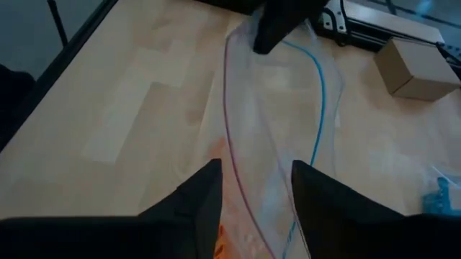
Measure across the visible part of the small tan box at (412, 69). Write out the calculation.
True span ~ 14.5 cm
Edges: (391, 39), (434, 100)
Span in pixels = sqrt((434 - 391)**2 + (100 - 39)**2) = 75 px
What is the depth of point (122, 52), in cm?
36.2
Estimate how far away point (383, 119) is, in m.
0.403
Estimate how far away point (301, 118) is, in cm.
36.7
